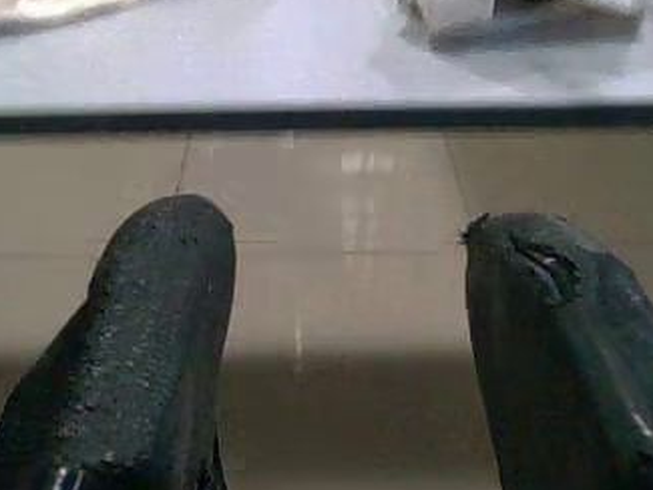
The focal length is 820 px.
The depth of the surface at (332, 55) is 42.2 cm.
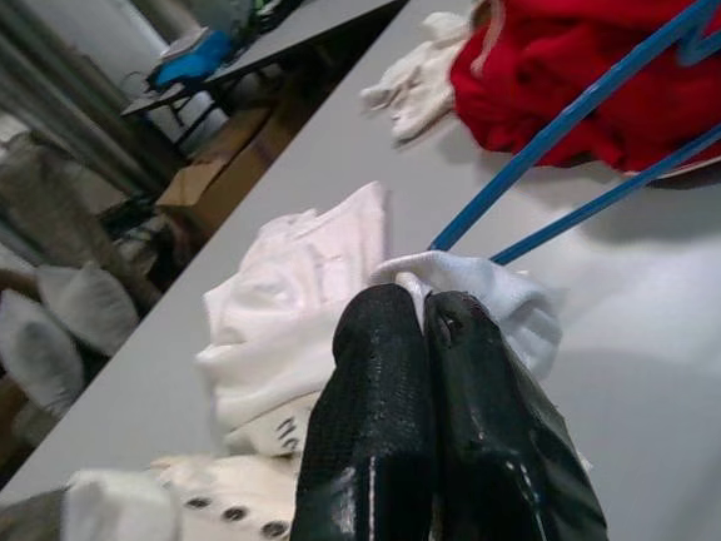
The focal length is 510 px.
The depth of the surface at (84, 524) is 20.1 cm.
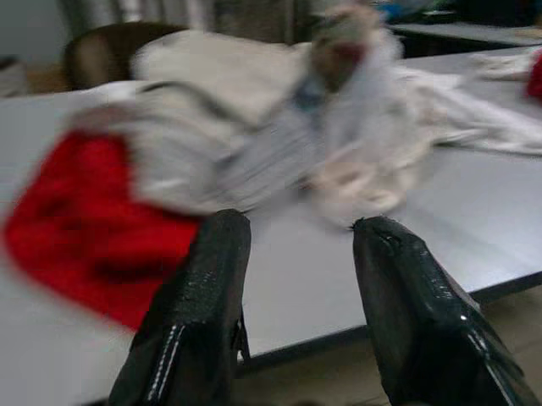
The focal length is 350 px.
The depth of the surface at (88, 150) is 31.6 cm.
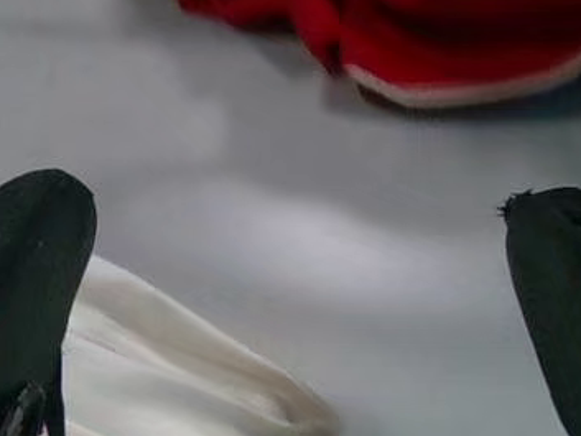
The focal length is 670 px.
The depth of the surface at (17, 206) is 8.2 cm.
